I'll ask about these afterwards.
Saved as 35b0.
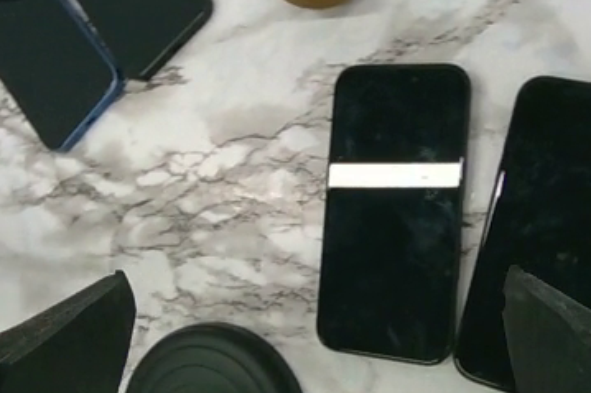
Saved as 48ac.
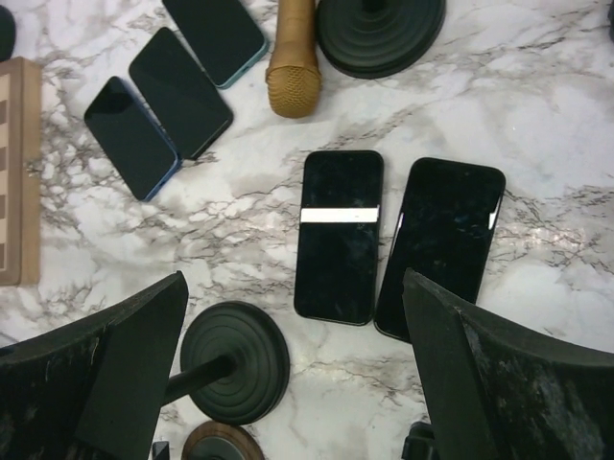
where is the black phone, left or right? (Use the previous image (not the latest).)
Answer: Right
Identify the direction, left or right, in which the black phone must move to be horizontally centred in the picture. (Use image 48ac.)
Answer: Left
